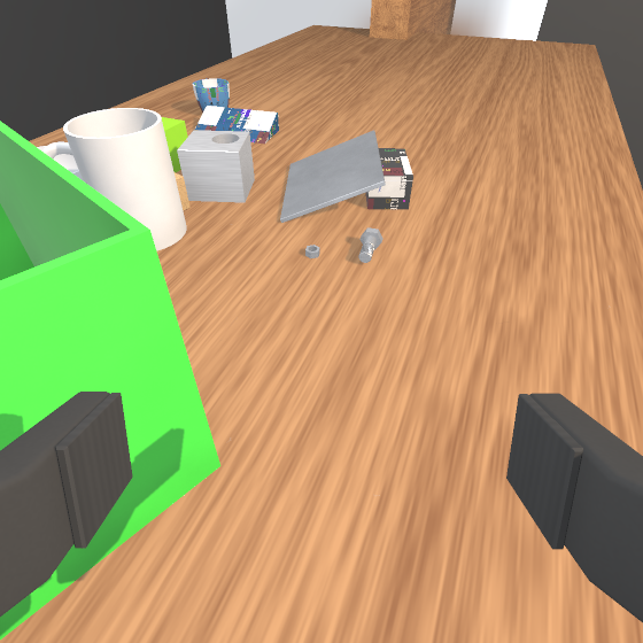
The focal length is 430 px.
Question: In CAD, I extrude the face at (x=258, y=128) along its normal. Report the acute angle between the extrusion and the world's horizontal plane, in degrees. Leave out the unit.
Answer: 66

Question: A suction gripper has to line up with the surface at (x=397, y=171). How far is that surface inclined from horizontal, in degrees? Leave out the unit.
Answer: 2

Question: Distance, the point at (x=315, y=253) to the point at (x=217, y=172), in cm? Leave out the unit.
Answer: 16.0

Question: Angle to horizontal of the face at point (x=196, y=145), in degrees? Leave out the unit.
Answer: 1

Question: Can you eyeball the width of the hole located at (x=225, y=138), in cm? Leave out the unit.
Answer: 3.1

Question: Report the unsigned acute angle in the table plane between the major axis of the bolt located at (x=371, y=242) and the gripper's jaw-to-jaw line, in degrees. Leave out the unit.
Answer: 75

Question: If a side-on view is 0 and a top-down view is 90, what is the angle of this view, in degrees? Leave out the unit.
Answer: 42

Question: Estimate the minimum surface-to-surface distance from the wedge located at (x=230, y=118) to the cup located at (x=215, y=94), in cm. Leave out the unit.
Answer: 1.6

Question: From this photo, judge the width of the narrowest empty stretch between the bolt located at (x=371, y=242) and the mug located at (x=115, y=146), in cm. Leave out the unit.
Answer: 18.1

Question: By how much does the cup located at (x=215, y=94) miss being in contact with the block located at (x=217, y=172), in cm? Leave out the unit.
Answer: 22.3

